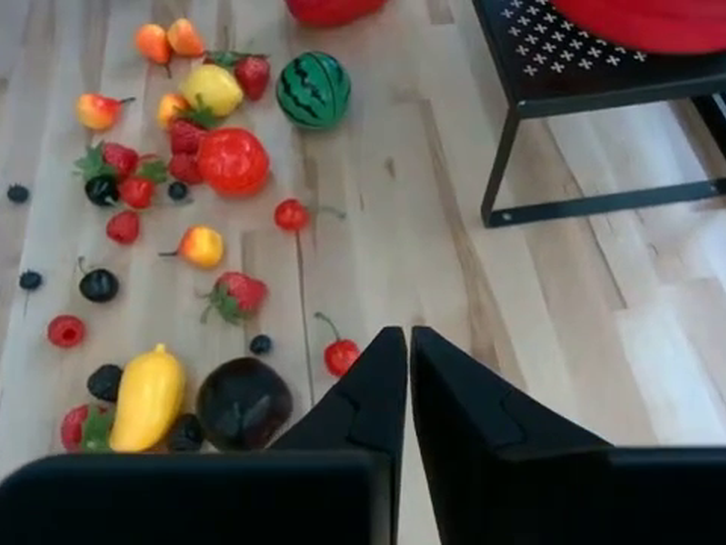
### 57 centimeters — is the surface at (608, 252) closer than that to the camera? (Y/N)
Y

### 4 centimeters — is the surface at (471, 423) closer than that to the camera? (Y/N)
N

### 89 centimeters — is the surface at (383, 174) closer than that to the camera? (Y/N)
Y

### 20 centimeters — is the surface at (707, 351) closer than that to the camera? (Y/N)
N

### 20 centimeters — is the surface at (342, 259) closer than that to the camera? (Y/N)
N

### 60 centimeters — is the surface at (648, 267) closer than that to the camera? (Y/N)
Y

